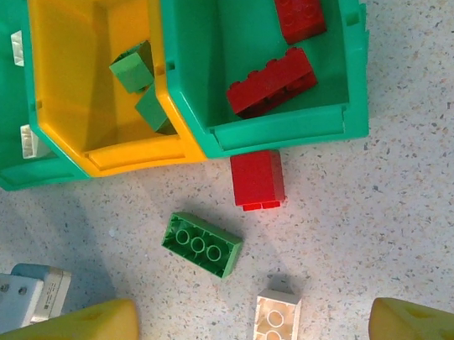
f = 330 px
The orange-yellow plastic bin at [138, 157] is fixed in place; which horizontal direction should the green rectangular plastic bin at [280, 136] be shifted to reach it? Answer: left
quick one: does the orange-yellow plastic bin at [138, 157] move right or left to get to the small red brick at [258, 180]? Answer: right
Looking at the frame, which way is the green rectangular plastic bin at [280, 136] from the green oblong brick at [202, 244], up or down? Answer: up
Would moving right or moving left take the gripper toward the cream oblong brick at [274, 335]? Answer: right
